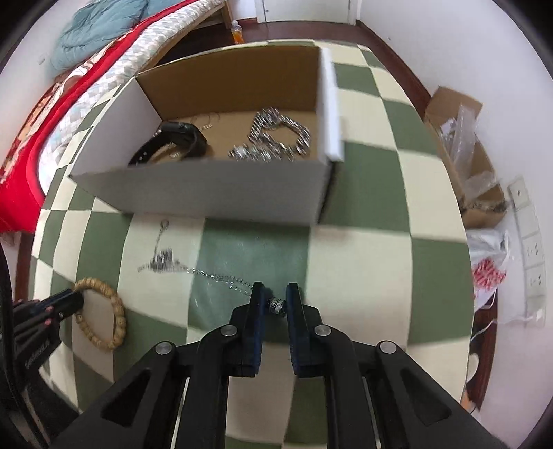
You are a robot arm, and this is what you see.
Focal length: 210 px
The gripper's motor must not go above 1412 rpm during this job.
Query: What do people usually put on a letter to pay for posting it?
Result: A postage stamp
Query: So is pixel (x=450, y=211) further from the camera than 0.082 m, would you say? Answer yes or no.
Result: Yes
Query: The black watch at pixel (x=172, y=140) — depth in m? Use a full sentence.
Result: Judging by eye, the black watch at pixel (x=172, y=140) is 0.162 m from the camera.
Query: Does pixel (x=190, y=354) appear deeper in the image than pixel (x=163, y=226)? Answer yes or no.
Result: No
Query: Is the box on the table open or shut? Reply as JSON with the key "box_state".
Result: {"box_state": "open"}
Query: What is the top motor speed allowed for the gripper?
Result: 1412 rpm
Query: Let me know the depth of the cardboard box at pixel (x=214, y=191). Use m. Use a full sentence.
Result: The depth at the cardboard box at pixel (x=214, y=191) is 0.112 m.
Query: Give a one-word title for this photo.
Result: Jewellery
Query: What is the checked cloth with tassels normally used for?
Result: It is used to cover and protect a table.
